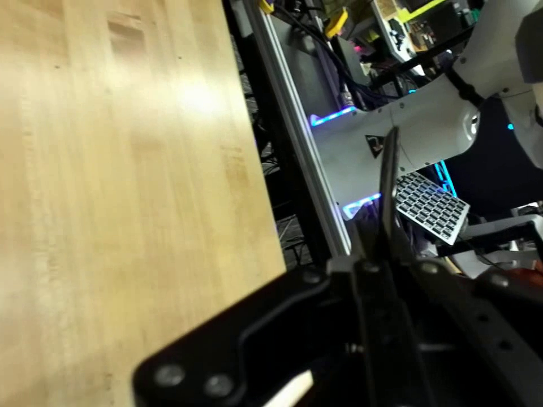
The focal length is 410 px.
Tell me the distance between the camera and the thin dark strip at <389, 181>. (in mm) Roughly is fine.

154

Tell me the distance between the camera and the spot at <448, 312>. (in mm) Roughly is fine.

96

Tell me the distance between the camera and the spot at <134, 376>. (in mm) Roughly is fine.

83

